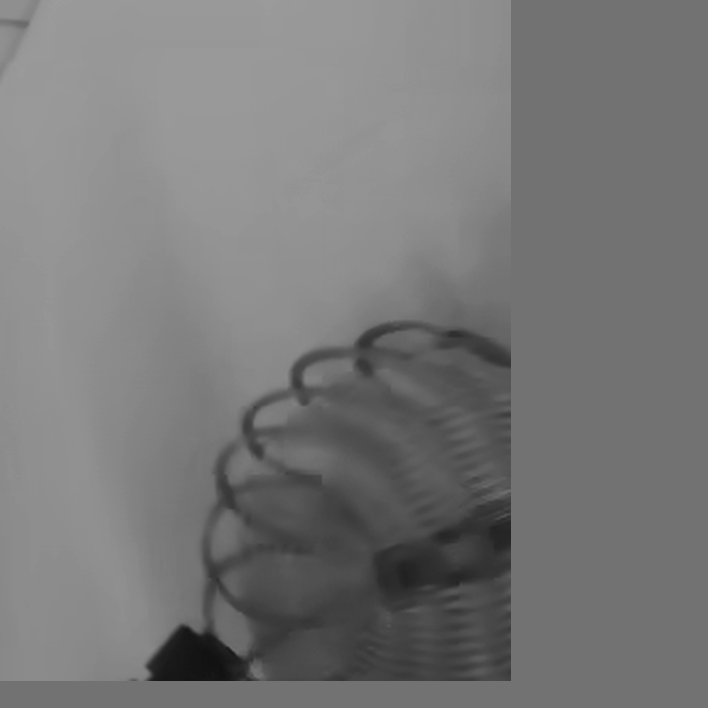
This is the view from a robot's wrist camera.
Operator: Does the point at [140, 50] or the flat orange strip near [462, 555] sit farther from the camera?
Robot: point at [140, 50]
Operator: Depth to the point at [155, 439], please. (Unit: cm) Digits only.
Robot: 58.8
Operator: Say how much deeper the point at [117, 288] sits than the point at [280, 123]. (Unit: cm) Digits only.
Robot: 10.6
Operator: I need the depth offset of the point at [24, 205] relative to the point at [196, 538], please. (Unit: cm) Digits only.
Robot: 10.2
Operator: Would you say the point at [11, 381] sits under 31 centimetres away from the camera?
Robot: No.
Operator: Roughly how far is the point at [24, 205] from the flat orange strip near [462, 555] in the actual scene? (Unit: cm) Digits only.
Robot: 35.0
